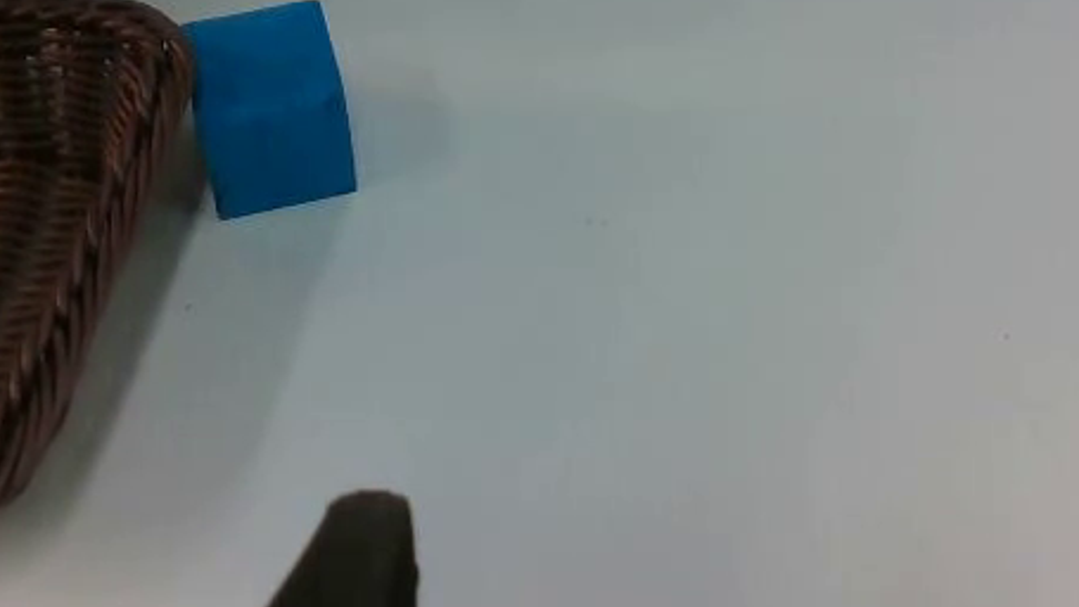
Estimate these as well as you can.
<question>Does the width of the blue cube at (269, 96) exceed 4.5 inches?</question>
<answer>No</answer>
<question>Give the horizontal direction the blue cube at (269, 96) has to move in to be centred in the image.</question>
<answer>Right</answer>
